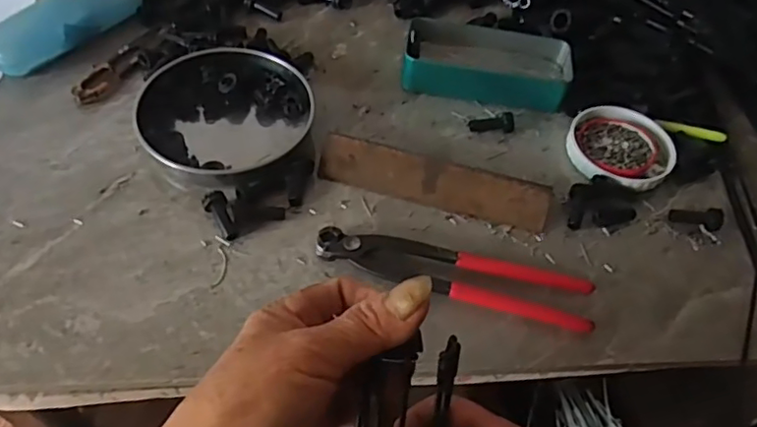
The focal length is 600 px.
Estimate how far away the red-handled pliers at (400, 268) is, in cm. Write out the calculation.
Edges: (316, 253), (592, 322)
Physical span parallel to the image plane: about 20.2 cm
Apparent span = sqrt((592 - 316)^2 + (322 - 253)^2) = 284 px
Distance from the camera = focal length * physical span / apparent span = 600 * 20.2 / 284 = 42.7 cm
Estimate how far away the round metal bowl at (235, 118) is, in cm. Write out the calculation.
Edges: (133, 116), (314, 116)
Physical span parallel to the image plane: about 14.7 cm
Apparent span = 314 - 133 = 181 px
Distance from the camera = focal length * physical span / apparent span = 600 * 14.7 / 181 = 48.7 cm
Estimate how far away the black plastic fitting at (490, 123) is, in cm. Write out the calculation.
Edges: (467, 122), (514, 122)
Physical span parallel to the image plane: about 4.1 cm
Apparent span = 514 - 467 = 47 px
Distance from the camera = focal length * physical span / apparent span = 600 * 4.1 / 47 = 52.3 cm
